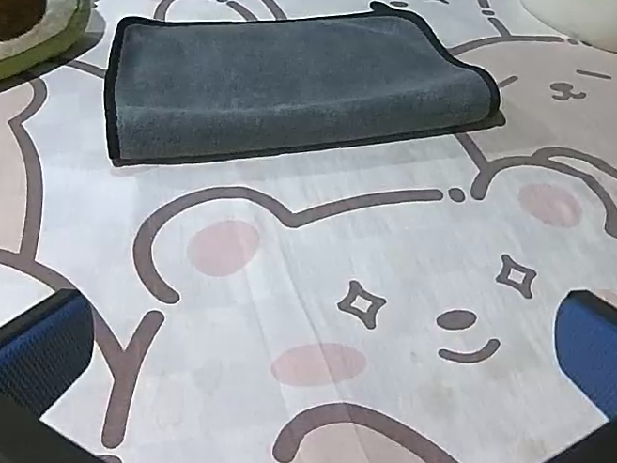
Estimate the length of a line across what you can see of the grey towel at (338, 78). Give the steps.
Actual size ≈ 30.1 cm
Endpoints: (105, 92), (482, 71)
Size in pixels = sqrt((482 - 105)^2 + (92 - 71)^2) = 378 px
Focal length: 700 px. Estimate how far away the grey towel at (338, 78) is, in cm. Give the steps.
Depth = focal length * actual size / size in pixels = 700 * 30.1 / 378 = 55.7 cm
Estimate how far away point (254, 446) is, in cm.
31.7
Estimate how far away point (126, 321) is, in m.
0.373
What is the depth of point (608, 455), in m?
0.067
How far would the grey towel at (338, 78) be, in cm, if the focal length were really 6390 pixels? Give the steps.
Depth = focal length * actual size / size in pixels = 6390 * 30.1 / 378 = 508.8 cm
